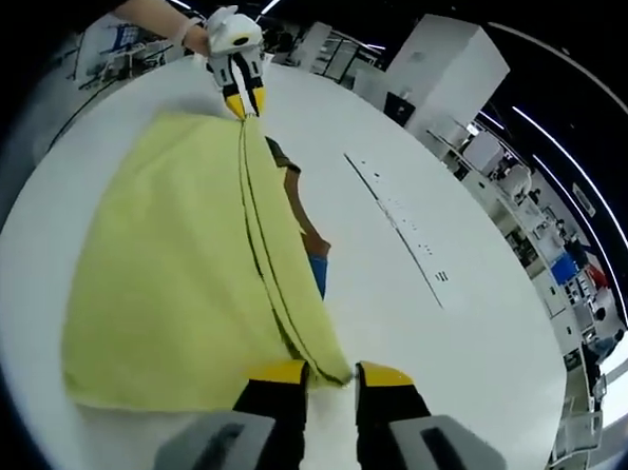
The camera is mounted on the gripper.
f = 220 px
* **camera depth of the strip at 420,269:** 24.2 centimetres
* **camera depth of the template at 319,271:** 17.7 centimetres
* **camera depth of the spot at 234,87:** 28.4 centimetres
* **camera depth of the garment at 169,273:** 12.5 centimetres
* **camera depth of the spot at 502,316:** 25.6 centimetres
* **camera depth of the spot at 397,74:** 228.6 centimetres
